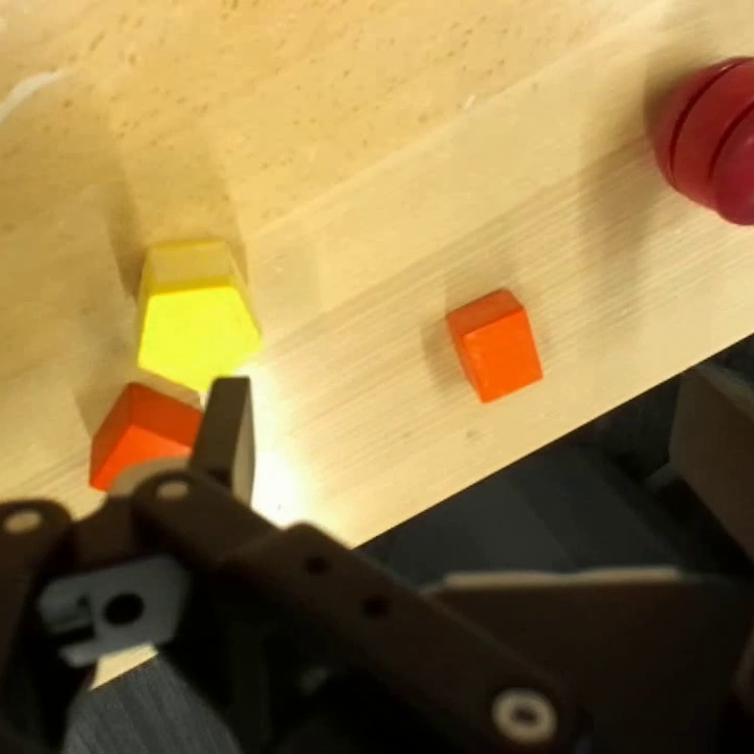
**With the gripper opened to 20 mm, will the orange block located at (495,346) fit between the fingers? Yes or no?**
no

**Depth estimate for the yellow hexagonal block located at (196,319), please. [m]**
Looks like 0.258 m.

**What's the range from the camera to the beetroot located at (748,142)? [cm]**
About 25.4 cm.

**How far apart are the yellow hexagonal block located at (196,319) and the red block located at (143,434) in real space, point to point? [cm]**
Straight line: 5.7 cm.

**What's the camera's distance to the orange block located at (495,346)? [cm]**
I'd say 31.1 cm.

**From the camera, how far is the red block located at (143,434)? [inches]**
That's 11.4 in.

